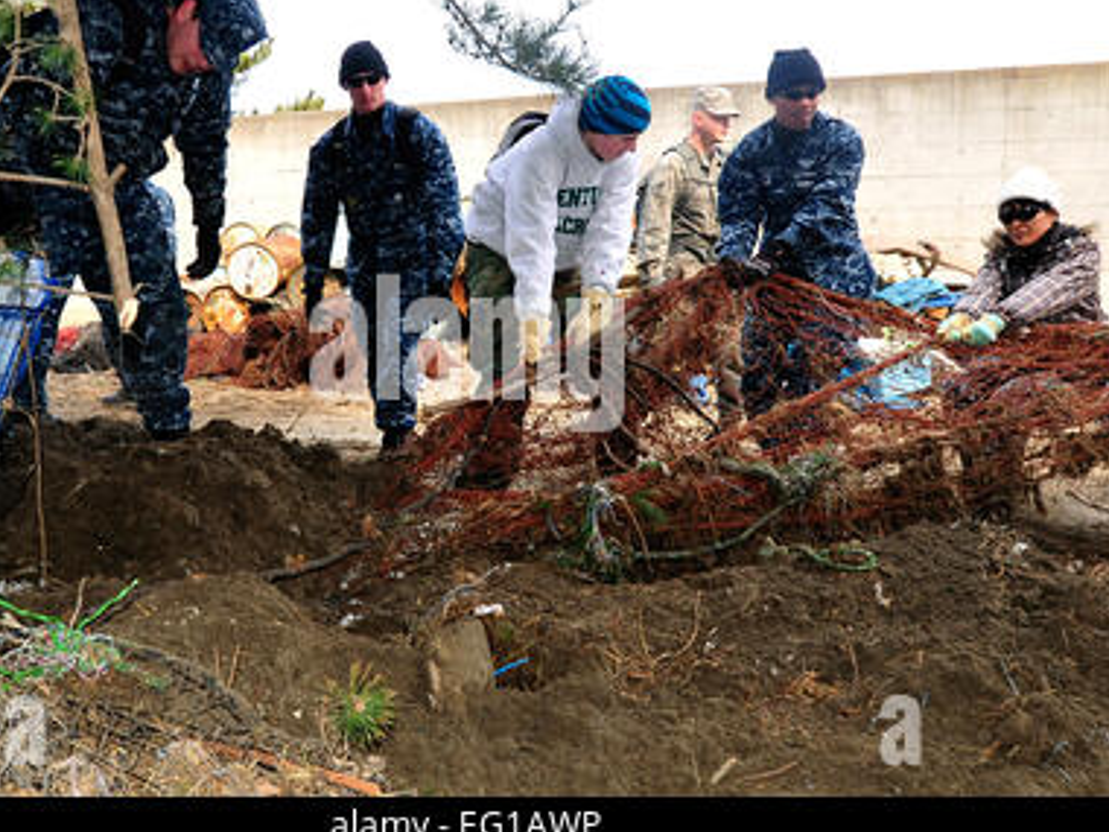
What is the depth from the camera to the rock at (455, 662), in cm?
258.2
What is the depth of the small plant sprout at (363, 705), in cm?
230.1
